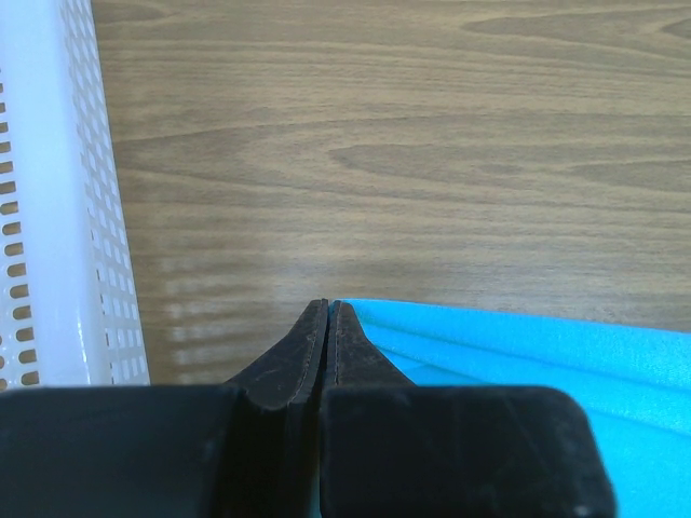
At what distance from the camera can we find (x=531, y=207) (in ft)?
0.640

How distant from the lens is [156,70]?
20.2 centimetres

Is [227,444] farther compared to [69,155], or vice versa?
[69,155]

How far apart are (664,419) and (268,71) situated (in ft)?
0.793

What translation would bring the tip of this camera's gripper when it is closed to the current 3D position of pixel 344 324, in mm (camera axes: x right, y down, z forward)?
(5, 0, -33)

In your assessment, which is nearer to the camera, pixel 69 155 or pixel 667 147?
pixel 69 155

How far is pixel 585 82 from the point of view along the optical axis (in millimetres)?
203

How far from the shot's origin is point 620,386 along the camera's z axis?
186 millimetres

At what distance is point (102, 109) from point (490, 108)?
0.585ft

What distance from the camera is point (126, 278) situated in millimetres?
176

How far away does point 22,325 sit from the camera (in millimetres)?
182

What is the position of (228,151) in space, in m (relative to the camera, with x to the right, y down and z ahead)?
(-0.056, -0.053, 0.197)

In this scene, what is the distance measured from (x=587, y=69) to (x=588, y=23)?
25mm

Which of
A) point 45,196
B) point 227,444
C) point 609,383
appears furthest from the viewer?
point 609,383

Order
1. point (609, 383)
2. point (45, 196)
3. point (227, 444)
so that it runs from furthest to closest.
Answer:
point (609, 383) > point (45, 196) > point (227, 444)

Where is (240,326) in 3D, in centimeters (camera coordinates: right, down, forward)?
(-4.8, 2.7, 18.8)

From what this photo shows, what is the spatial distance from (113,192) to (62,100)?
9.4cm

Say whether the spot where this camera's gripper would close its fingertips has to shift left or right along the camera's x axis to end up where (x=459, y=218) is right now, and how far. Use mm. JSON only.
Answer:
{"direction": "right", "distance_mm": 57}

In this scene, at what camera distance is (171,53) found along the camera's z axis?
0.666ft

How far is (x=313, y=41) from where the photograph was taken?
20.4cm

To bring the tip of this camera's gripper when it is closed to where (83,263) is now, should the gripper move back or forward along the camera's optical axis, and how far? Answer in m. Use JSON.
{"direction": "back", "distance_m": 0.060}

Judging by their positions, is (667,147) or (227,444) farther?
(667,147)

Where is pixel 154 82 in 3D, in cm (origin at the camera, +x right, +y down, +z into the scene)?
(-9.3, -8.8, 20.1)

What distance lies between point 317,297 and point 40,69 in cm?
12.5

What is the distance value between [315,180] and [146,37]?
0.363ft

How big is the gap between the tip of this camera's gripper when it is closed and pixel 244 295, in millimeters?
57

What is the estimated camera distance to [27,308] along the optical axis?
183 mm
